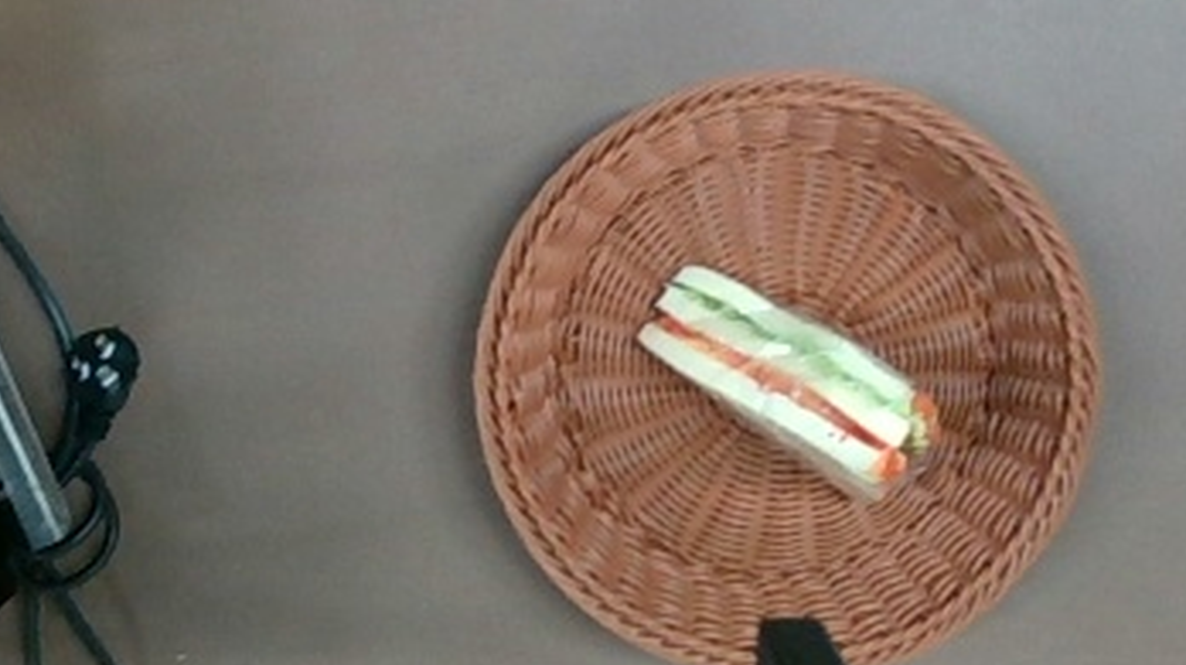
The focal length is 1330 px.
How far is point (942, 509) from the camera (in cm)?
66.0
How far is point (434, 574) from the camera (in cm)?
69.4
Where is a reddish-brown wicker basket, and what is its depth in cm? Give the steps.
Pixel: (853, 202)
Opposite edges: (477, 388), (1096, 356)
Size in the image = √((1096 - 477)² + (388 - 356)²) = 620 px
Real size ≈ 29.2 cm
Distance = focal length × real size / size in the image = 1330 × 29.2 / 620 = 62.6 cm
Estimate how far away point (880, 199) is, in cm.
65.6
